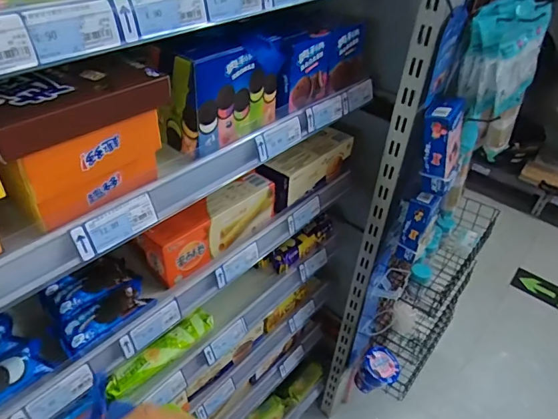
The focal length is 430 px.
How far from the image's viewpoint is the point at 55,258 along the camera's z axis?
426mm

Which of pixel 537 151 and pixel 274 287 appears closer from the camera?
pixel 274 287

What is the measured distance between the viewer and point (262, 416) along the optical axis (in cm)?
120.2

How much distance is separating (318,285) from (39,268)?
0.783 meters

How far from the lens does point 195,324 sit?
0.746m

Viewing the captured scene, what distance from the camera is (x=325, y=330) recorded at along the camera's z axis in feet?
4.340

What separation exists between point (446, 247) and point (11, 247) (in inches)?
45.85

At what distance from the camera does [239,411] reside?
1.108m

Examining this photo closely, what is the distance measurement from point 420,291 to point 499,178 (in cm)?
149.3

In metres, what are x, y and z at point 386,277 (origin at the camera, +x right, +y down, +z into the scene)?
(0.262, 0.164, 1.049)

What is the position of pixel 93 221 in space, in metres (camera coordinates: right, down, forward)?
(-0.191, 0.013, 0.446)

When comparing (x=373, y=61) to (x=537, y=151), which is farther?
(x=537, y=151)

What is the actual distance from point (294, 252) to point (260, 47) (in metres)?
0.488

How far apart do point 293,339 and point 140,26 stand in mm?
958

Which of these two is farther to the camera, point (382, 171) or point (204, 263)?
point (382, 171)

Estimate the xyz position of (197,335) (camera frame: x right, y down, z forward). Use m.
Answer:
(-0.136, 0.211, 0.726)

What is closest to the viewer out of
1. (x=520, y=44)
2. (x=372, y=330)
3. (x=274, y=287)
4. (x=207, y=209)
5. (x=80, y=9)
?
(x=80, y=9)

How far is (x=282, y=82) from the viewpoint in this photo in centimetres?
61.7

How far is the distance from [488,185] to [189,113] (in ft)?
7.252

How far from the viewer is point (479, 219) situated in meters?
1.310

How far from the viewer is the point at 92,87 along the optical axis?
38.4 centimetres

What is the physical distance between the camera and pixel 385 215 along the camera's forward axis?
0.892 m

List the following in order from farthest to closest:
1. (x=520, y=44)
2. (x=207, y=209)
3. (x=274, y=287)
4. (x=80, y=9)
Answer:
(x=274, y=287) → (x=520, y=44) → (x=207, y=209) → (x=80, y=9)
